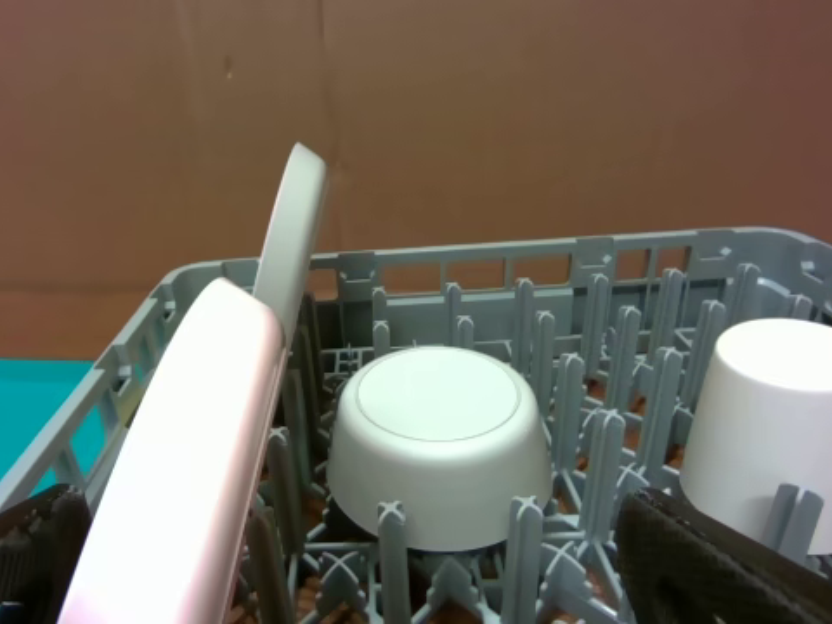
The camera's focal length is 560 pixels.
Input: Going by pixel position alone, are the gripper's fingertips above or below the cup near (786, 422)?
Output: below
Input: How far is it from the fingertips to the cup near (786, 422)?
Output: approx. 223 millimeters
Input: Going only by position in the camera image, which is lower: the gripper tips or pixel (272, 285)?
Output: the gripper tips
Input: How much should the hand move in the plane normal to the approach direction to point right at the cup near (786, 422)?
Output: right: 177 millimeters; down: 66 millimeters
